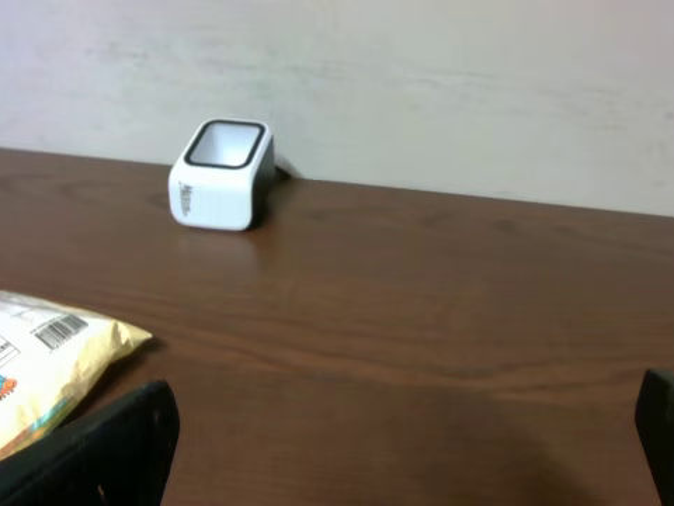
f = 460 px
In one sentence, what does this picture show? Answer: It shows a white boxy device and a pale yellow packet on a dark brown surface, seen from between black gripper fingers.
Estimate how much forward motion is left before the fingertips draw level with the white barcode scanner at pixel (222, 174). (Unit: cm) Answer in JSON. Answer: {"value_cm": 36.7}
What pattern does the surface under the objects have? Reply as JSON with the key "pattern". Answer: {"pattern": "wood grain"}
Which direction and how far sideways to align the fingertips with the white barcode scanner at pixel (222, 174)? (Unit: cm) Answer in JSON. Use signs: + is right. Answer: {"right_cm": -17.7}
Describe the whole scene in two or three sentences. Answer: A dark brown wood-grain surface meets a pale wall at the back. A white, box-shaped device with a dark-rimmed square window sits near the wall, and a pale yellow packet lies partly out of view at the left. Black gripper fingers show at the lower left and right edges.
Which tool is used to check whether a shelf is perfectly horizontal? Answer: A spirit level
